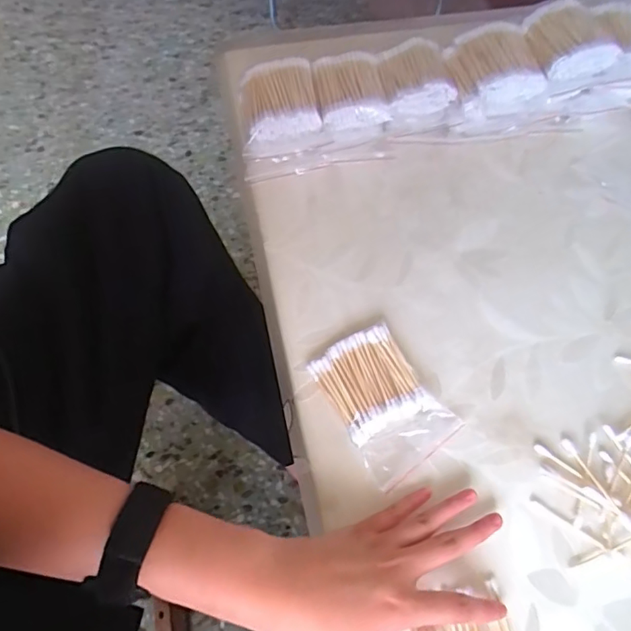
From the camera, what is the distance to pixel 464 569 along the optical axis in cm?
34.3

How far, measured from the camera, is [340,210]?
1.488 ft

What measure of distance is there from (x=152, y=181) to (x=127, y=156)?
3.1 cm

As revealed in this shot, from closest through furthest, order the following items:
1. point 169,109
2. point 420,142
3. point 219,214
point 420,142 → point 219,214 → point 169,109

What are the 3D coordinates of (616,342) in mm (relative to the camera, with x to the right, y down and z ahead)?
(244, 22, 420)

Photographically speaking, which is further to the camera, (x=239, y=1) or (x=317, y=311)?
(x=239, y=1)

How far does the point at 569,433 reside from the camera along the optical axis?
0.389 meters

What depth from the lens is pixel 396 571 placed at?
30.7 centimetres

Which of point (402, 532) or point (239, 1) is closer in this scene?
point (402, 532)

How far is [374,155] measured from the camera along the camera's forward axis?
19.26 inches

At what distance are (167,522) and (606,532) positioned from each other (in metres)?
0.289

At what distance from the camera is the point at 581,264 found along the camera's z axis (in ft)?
1.483

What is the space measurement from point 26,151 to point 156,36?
1.363 feet

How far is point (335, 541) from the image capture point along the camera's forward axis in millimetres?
317

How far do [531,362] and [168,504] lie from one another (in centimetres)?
28.8

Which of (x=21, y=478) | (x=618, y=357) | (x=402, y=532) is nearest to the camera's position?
(x=21, y=478)

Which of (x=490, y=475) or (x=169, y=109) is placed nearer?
(x=490, y=475)

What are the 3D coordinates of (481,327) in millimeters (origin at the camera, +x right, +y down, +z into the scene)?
(136, 10, 426)

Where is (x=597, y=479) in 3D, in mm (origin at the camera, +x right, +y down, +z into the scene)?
(199, 116, 368)

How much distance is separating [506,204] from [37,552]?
44.5 cm

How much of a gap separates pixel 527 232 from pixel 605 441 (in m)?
0.188

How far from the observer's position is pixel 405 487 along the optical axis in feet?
1.188

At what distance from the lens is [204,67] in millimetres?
1142
